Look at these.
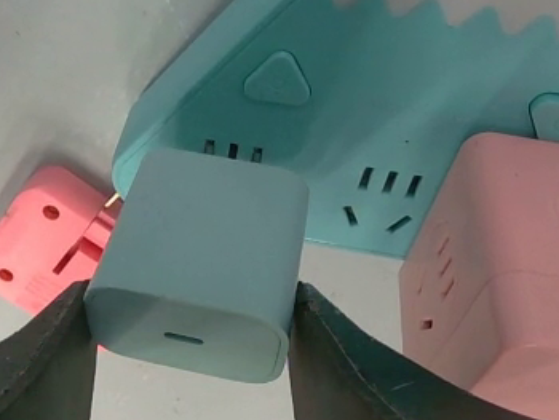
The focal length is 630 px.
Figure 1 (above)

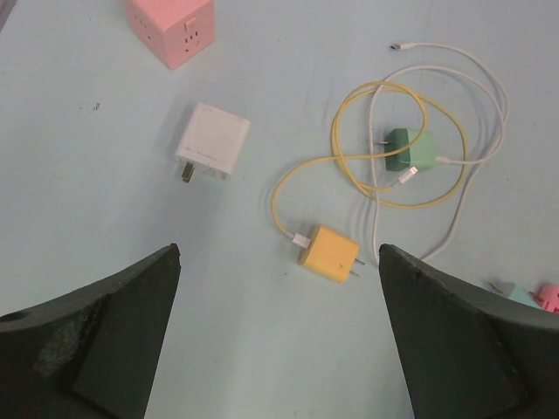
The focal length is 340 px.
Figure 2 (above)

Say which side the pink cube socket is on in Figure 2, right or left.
left
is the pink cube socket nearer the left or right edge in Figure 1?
right
